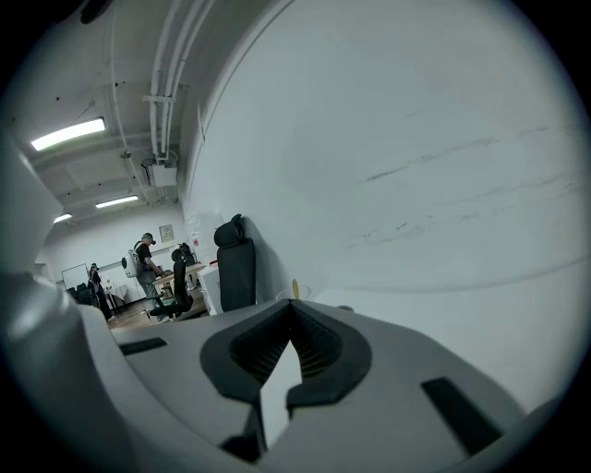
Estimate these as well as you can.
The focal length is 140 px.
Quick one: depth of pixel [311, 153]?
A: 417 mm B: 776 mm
A
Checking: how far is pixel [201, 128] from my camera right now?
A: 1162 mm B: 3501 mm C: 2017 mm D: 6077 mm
A
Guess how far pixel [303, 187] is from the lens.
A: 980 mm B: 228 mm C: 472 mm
C
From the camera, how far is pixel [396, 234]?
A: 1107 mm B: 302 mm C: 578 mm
B
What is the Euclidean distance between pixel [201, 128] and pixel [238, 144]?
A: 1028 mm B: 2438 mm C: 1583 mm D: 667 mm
A
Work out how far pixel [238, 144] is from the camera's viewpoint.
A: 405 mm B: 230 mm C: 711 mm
C
